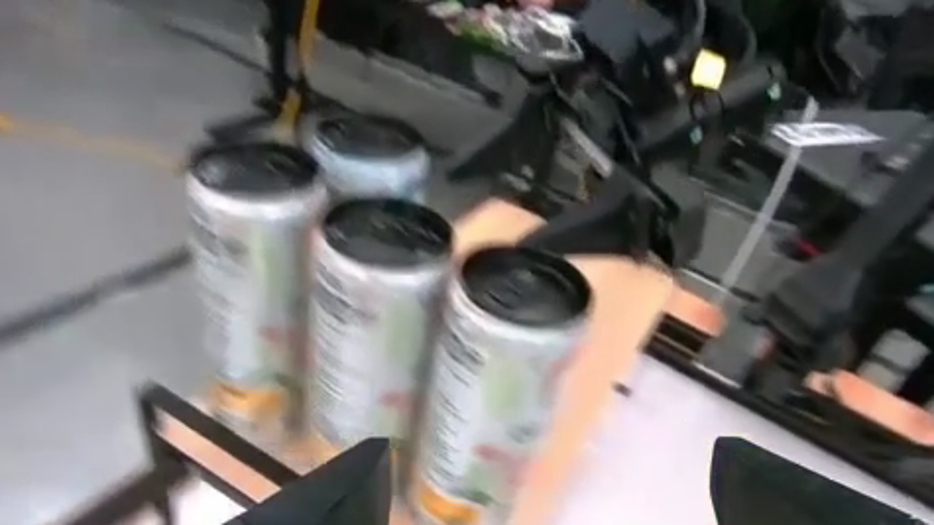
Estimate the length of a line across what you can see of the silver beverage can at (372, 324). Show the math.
True size ≈ 5.2 cm
Endpoints: (309, 322), (430, 326)
Apparent size = √((430 − 309)² + (326 − 322)²) = 121 px
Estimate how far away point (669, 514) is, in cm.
57.5
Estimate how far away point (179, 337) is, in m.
1.78
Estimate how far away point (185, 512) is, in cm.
47.8
